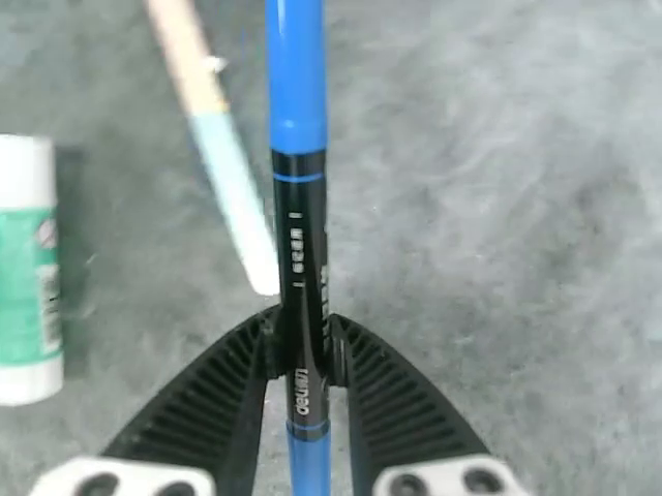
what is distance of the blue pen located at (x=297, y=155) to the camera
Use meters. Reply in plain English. The blue pen located at (x=297, y=155) has a depth from the camera of 0.101 meters.
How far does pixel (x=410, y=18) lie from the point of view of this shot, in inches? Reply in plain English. Pixel (x=410, y=18) has a depth from the camera of 6.4 inches.
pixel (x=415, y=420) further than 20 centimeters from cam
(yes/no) No.
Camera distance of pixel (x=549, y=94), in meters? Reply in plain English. The range from the camera to pixel (x=549, y=94) is 0.173 meters.
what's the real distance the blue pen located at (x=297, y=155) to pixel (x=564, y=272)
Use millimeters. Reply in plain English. In the real scene, the blue pen located at (x=297, y=155) and pixel (x=564, y=272) are separated by 126 millimeters, point to point.
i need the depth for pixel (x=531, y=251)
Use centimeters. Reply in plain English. The depth of pixel (x=531, y=251) is 17.7 centimeters.
